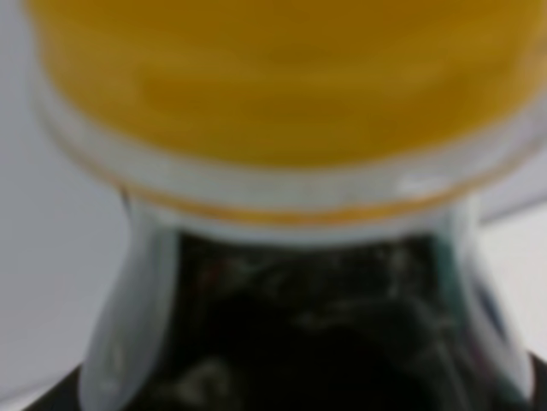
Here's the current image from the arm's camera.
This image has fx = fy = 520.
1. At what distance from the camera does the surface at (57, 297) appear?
Around 25.3 cm
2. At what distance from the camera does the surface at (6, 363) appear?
Around 25.1 cm
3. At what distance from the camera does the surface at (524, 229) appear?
Around 29.6 cm
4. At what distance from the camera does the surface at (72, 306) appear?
Around 25.4 cm
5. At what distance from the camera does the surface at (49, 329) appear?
Around 25.4 cm
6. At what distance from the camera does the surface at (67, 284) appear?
Around 25.2 cm
